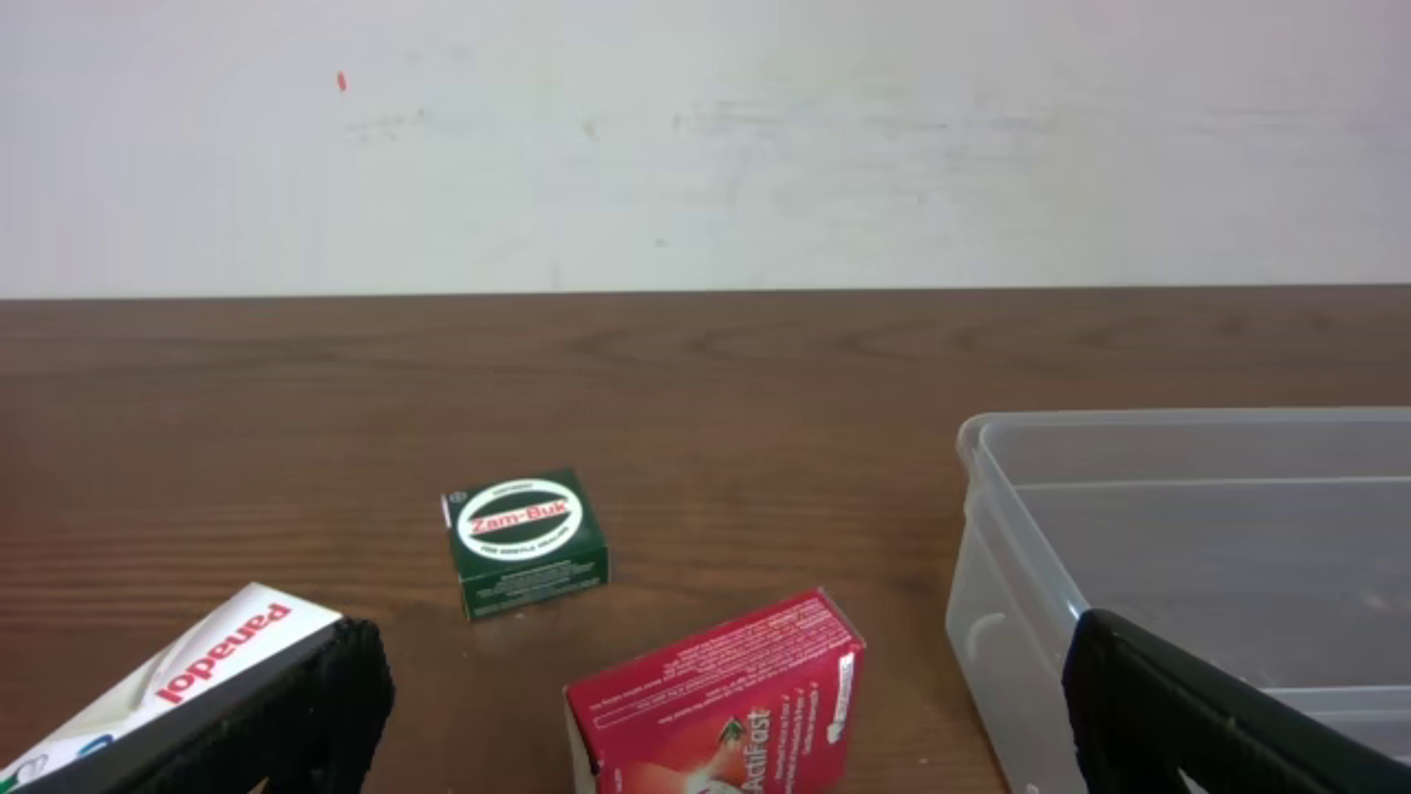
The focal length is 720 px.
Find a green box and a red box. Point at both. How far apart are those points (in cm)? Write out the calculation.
Green box: at (521, 521), depth: about 32.4 cm
Red box: at (713, 717), depth: about 19.5 cm
Offset across the image: about 9.2 cm
Depth offset = 32.4 - 19.5 = 12.9 cm
Distance = sqrt(offset across the image^2 + depth offset^2) = sqrt(9.2^2 + 12.9^2) = 15.8 cm
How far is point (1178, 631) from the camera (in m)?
0.31
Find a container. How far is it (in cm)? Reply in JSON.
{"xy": [1213, 521], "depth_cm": 30.1}
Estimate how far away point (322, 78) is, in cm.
51.4
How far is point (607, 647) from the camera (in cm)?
29.8
